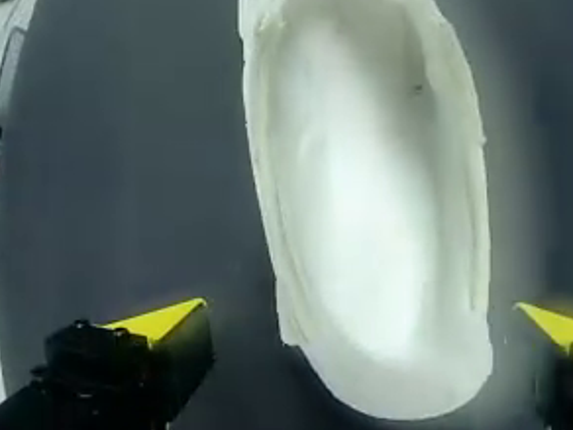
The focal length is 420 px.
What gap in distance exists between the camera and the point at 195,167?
0.737 feet

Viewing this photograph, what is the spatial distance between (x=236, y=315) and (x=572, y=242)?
19.0cm

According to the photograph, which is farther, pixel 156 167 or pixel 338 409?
pixel 156 167

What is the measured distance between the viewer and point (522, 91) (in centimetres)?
20.5

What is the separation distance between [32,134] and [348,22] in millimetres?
227

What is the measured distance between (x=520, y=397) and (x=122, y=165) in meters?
0.263

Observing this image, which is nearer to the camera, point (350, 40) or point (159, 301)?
point (350, 40)

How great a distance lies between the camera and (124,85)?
0.776 feet

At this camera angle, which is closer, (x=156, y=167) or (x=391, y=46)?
(x=391, y=46)

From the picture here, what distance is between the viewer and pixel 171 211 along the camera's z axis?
22.4cm

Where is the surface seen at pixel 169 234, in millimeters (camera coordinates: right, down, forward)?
(-65, 12, 223)

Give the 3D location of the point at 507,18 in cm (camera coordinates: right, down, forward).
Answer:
(13.5, -12.1, 21.0)

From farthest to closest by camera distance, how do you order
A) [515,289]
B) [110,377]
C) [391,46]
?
[515,289]
[391,46]
[110,377]

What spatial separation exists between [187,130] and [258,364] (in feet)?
0.434

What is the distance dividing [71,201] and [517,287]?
0.263 metres

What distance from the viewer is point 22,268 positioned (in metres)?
0.235

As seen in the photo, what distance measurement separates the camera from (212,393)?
213 mm

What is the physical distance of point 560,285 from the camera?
0.633 feet

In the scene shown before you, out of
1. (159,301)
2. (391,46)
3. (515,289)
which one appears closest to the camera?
(391,46)

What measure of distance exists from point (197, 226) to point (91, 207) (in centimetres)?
7.1

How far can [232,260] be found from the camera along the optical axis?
217 mm

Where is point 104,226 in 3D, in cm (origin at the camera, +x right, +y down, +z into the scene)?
(-10.8, 1.0, 22.9)

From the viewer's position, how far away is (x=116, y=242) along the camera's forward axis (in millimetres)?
227
